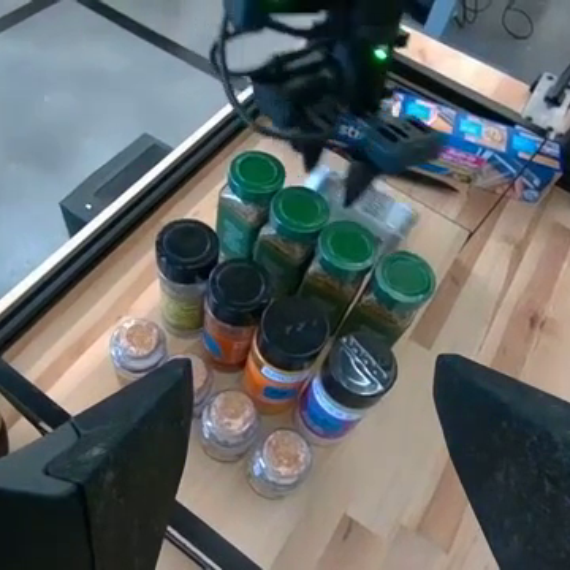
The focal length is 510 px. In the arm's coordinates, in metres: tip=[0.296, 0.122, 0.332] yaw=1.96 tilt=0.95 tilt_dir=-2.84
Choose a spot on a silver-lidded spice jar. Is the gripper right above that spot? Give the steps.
Silver-lidded spice jar: pixel (230, 418)
Going straight down, the gripper lands at: (223, 562)
Offset right in the image ~ -0.004 m
Offset up in the image ~ 0.075 m
Image right, in the arm's axes = (cos(yaw), sin(yaw)) = (cos(1.96), sin(1.96)) = (-0.379, 0.925)
Image up, in the arm's axes = (-sin(yaw), cos(yaw)) = (-0.925, -0.379)
Move = offset right * image right + offset up * image up = -0.004 * (-0.379, 0.925) + 0.075 * (-0.925, -0.379) = (-0.068, -0.032) m
Target = tip + move = (0.296, 0.122) + (-0.068, -0.032) = (0.228, 0.090) m
Length of the move = sqrt((-0.068)**2 + (-0.032)**2) = 0.075 m
Lined up (within 0.02 m)? 0.075 >= 0.02, so no
